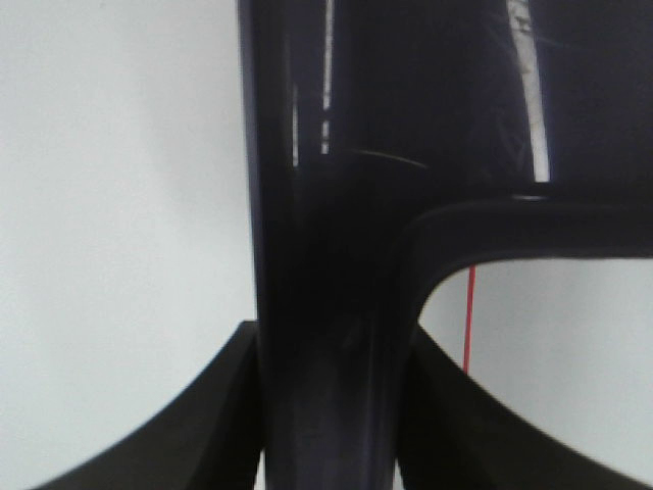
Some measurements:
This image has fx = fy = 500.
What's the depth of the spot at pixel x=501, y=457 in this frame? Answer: Looks like 66 millimeters.
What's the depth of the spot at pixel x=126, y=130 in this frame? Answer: Looks like 171 millimeters.
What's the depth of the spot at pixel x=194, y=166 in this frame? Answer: Looks like 173 millimeters.
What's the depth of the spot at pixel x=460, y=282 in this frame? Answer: Looks like 178 millimeters.
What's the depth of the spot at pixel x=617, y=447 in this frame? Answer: Looks like 196 millimeters.
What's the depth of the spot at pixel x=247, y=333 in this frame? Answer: Looks like 107 millimeters.
